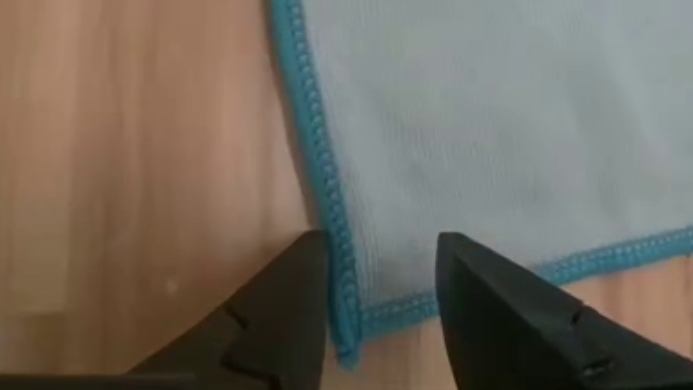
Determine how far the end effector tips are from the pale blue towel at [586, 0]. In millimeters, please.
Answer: I'd put it at 78 mm.
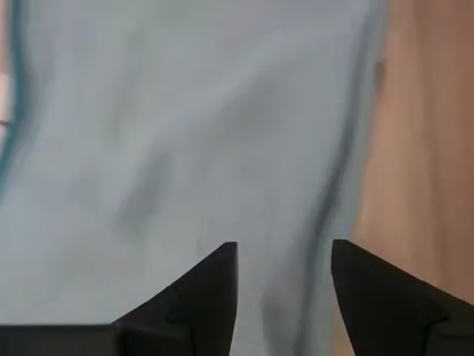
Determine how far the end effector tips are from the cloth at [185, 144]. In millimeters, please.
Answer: I'd put it at 75 mm.
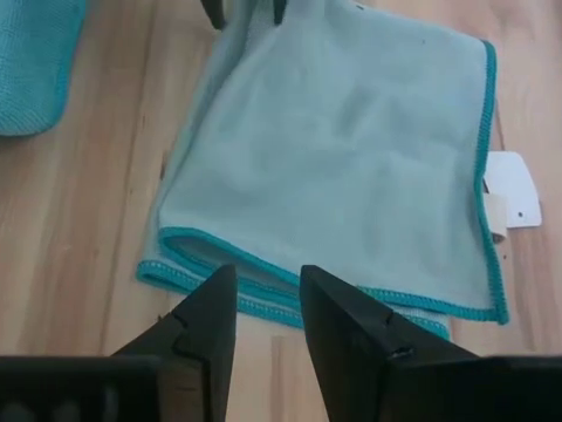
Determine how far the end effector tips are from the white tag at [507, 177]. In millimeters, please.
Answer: I'd put it at 211 mm.
